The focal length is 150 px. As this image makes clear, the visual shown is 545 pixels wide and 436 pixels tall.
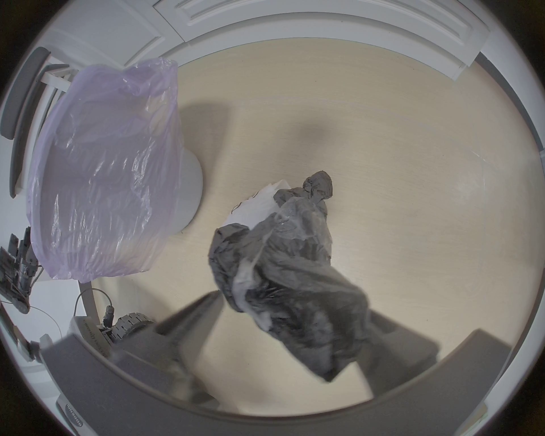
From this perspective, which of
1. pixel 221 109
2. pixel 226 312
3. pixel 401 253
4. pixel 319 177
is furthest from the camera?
pixel 221 109

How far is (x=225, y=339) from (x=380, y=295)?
0.946 feet

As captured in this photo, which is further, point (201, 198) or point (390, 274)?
point (201, 198)

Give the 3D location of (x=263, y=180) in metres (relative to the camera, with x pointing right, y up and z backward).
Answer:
(-0.014, 0.060, -0.231)

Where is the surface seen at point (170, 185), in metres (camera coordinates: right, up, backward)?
(-0.124, 0.041, -0.155)

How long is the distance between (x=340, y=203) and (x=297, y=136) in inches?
5.03

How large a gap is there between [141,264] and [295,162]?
271 mm

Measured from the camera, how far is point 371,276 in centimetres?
18.4

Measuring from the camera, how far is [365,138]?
193mm

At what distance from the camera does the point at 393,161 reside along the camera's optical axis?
0.181 meters

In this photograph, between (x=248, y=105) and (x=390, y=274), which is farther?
(x=248, y=105)

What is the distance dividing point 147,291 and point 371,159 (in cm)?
56.9

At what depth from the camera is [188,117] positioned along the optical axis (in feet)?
0.938

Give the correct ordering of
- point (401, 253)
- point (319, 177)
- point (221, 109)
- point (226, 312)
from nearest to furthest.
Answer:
point (319, 177), point (401, 253), point (226, 312), point (221, 109)

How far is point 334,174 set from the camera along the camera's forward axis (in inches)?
8.05

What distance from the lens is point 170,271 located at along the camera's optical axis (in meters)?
0.269

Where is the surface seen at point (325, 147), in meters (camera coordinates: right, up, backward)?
(0.083, 0.110, -0.209)

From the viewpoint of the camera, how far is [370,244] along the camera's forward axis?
187mm

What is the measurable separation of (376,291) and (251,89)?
0.440 meters

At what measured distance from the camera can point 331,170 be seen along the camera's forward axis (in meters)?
0.206

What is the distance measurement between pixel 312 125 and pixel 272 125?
0.226 feet

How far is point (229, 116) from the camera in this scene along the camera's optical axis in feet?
0.844

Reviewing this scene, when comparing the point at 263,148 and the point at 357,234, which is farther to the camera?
the point at 263,148
